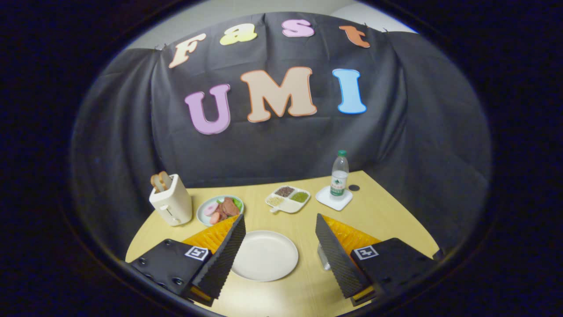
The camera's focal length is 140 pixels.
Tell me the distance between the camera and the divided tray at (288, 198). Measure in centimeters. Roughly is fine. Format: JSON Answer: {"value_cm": 59}
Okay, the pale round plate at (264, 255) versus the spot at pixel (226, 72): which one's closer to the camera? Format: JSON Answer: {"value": "pale round plate at (264, 255)"}
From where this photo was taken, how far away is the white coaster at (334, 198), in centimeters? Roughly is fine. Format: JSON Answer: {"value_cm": 56}
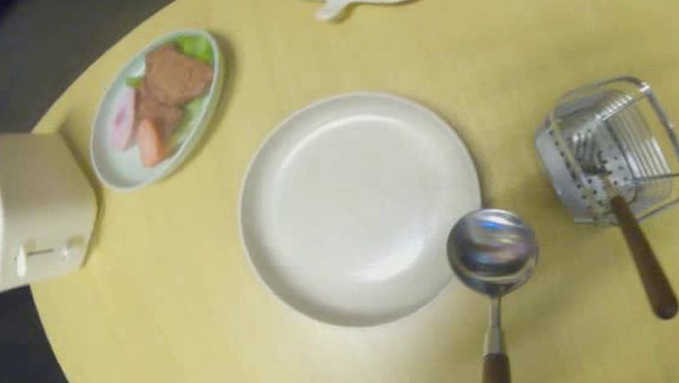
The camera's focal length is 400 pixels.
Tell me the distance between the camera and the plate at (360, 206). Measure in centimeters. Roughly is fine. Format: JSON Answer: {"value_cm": 36}
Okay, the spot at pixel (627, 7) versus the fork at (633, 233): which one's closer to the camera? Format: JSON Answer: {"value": "fork at (633, 233)"}
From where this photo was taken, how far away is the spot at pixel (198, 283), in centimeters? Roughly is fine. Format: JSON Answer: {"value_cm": 42}
